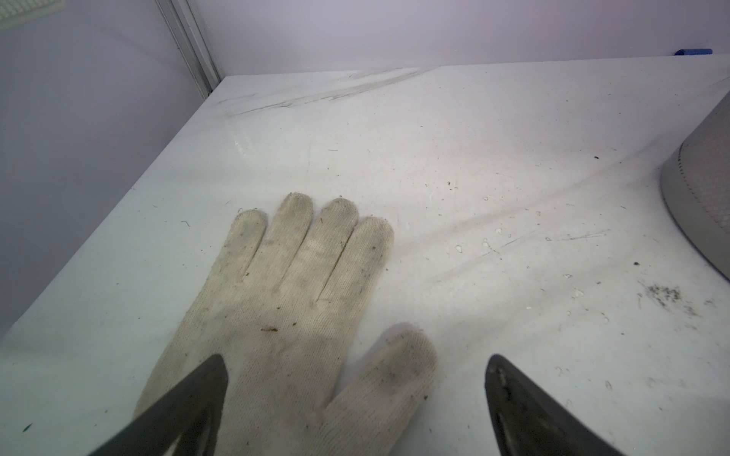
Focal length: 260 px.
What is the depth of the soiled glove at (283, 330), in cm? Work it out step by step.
True size: about 14.4 cm
Edge pixels: (203, 287), (418, 403)
Apparent size = sqrt((418 - 203)^2 + (403 - 287)^2) = 244 px
Distance from the camera = focal length * true size / apparent size = 260 * 14.4 / 244 = 15.3 cm
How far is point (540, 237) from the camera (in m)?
0.177
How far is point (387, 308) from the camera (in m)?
0.156
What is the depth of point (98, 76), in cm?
25.4
